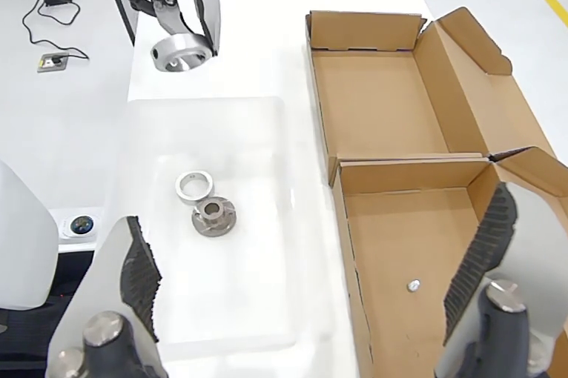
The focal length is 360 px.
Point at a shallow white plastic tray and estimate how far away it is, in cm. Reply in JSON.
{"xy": [235, 292], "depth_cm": 42.5}
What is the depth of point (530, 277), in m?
0.08
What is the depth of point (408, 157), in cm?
46.5
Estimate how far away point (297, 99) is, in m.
0.60
